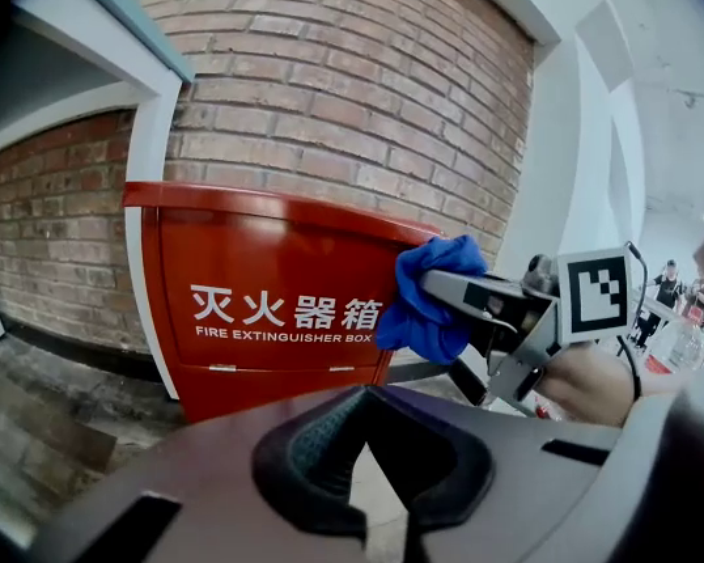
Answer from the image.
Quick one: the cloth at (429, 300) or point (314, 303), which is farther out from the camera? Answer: point (314, 303)
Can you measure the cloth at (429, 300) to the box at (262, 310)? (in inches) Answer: 7.3 inches
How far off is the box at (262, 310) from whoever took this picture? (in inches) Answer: 8.5 inches
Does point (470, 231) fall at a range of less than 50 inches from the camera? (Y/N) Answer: Y
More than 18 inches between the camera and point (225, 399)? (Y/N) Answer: N
